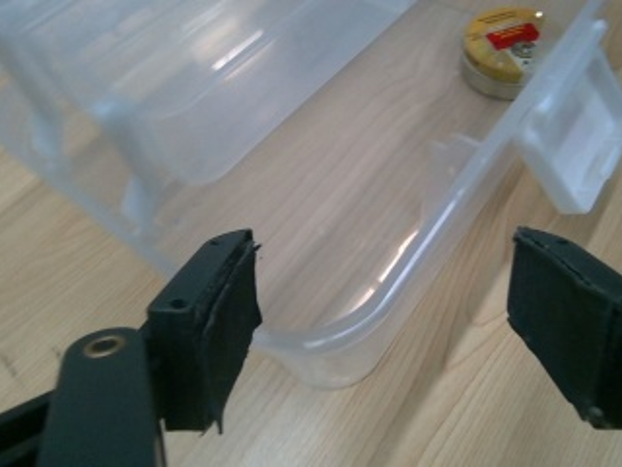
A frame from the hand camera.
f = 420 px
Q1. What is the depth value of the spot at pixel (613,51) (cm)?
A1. approx. 29.4cm

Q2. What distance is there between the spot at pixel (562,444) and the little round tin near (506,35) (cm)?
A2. approx. 25.2cm

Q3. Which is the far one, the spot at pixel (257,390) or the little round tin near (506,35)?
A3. the little round tin near (506,35)

